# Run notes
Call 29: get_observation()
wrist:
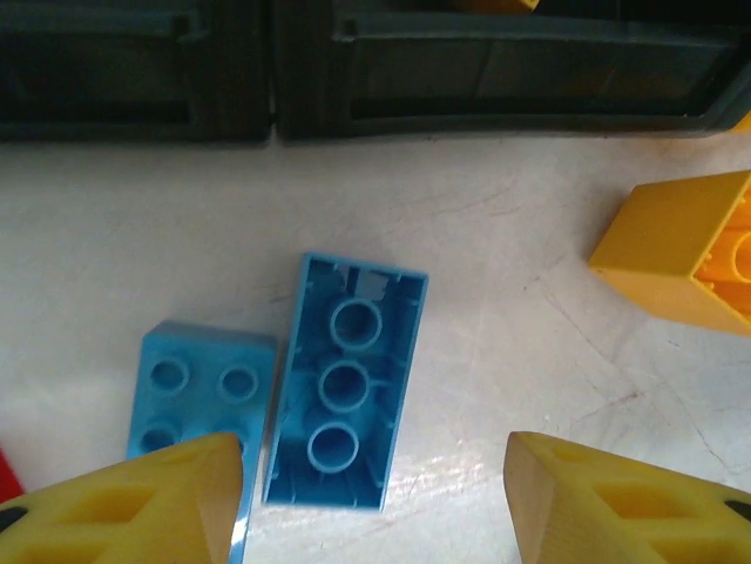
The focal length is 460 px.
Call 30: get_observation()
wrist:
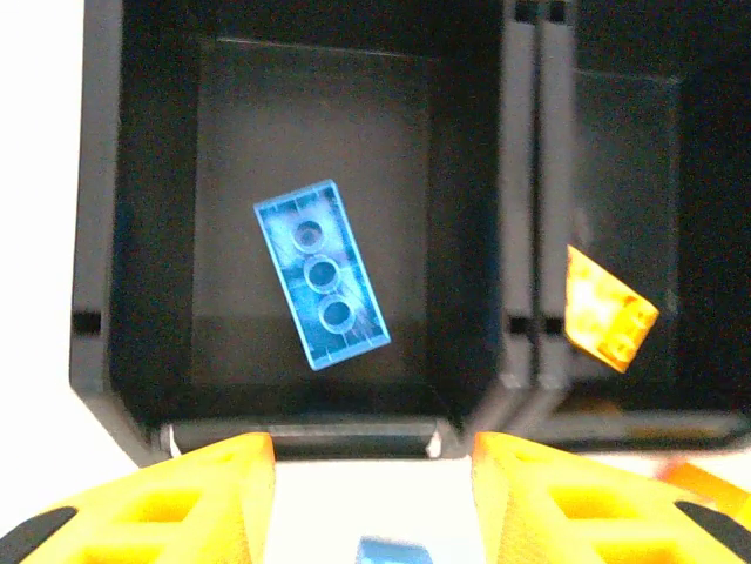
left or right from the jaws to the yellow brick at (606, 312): right
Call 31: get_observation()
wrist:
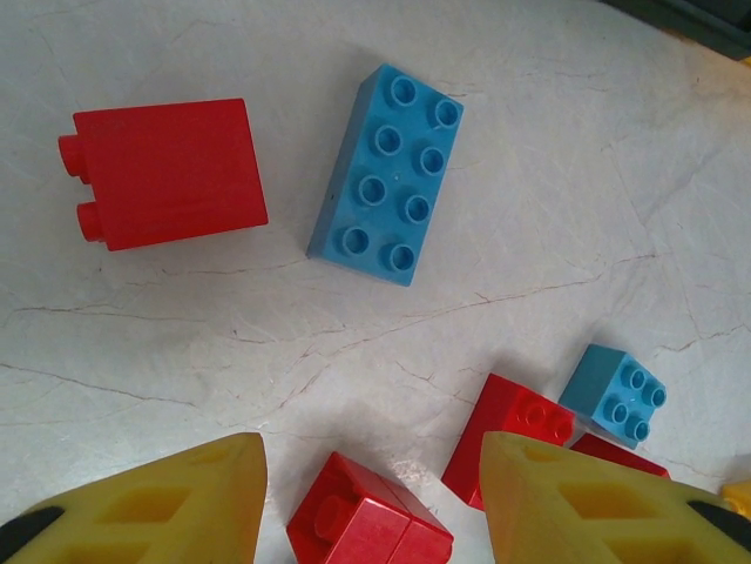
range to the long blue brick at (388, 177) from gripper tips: 8.5 centimetres
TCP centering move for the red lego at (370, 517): left by 0.0 centimetres / down by 5.0 centimetres
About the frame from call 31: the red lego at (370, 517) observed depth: 13.6 centimetres
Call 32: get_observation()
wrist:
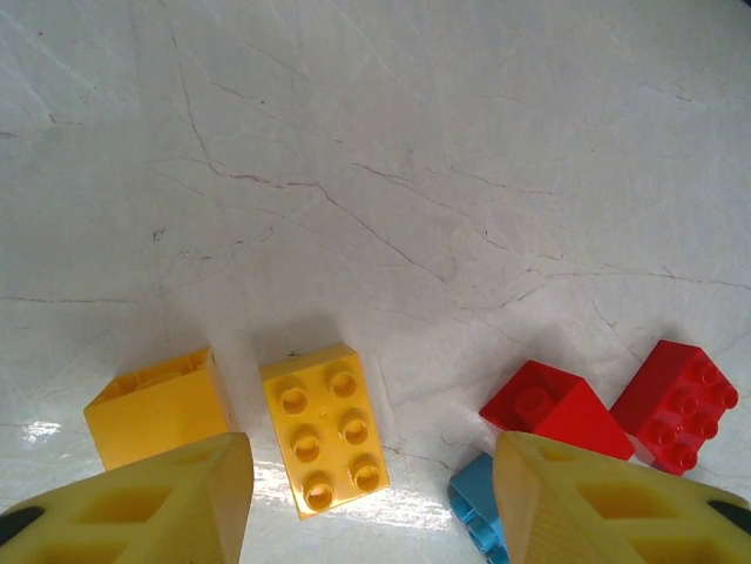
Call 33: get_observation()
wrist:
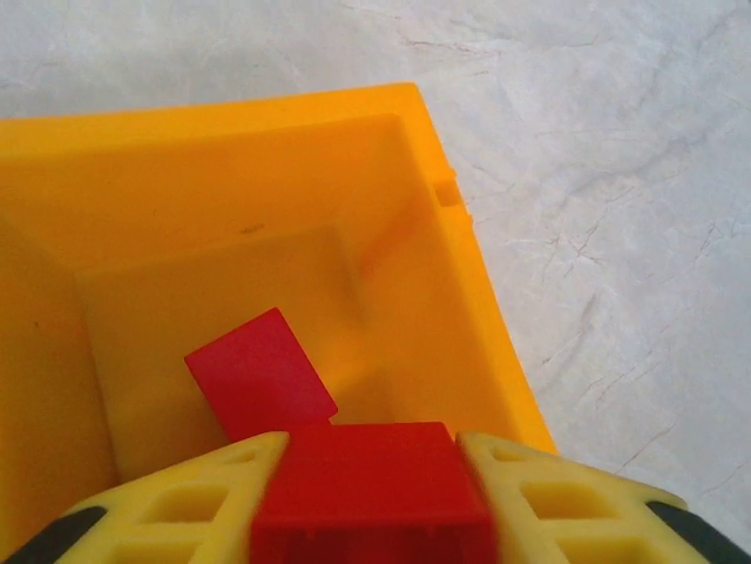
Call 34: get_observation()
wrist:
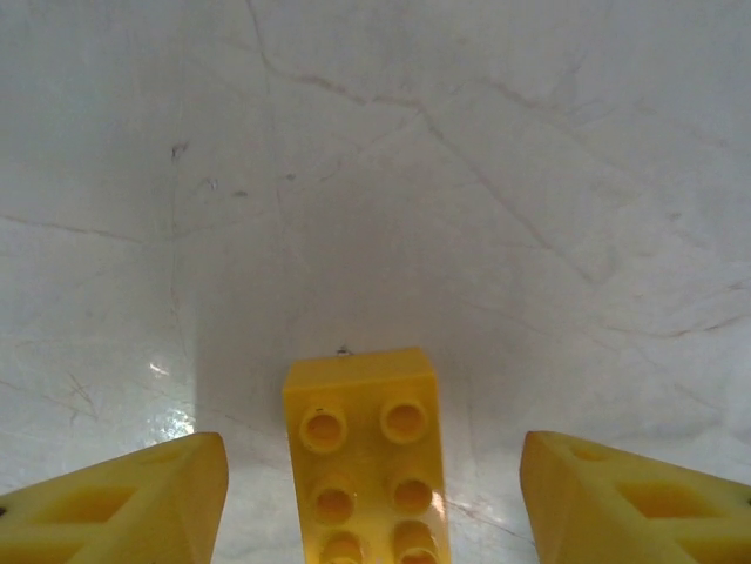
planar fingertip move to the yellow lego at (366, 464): left by 0.1 centimetres / down by 0.3 centimetres
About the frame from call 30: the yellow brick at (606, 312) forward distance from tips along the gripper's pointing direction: 9.8 centimetres
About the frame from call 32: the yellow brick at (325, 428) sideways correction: left by 1.4 centimetres
